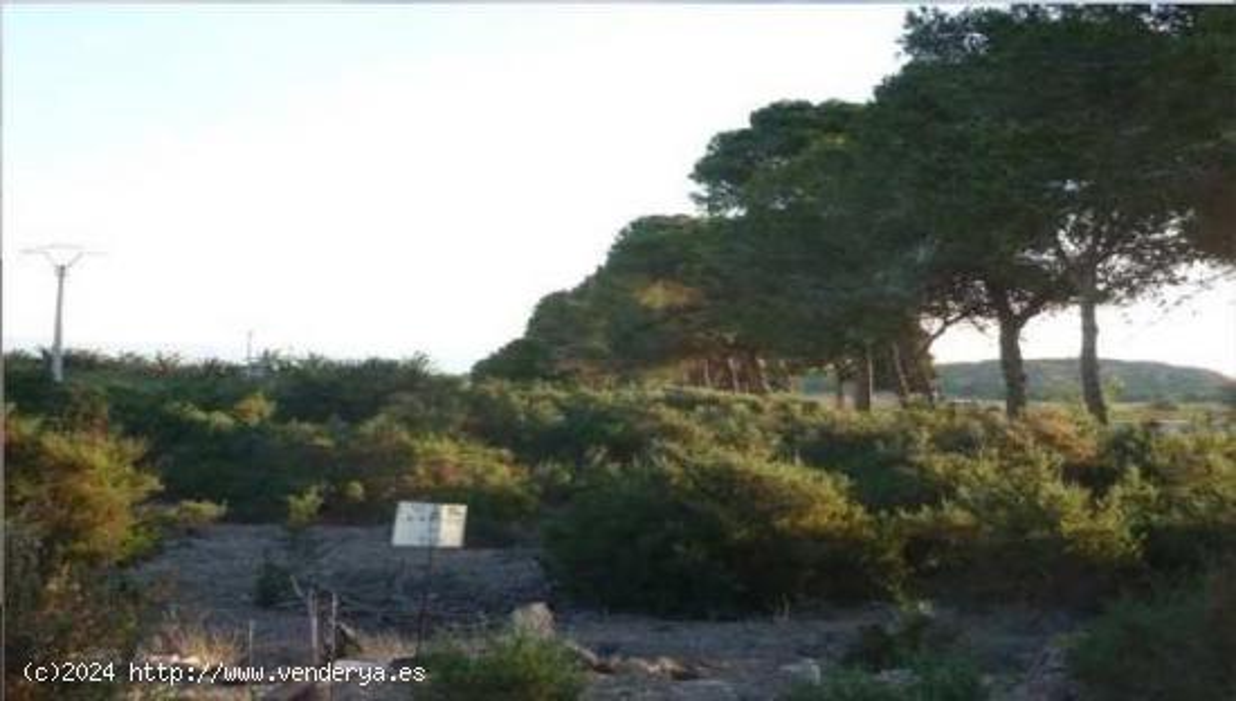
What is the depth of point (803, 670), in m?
9.703
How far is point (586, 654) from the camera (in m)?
9.906
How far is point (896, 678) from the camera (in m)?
8.602
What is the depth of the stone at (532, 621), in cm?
1122.7
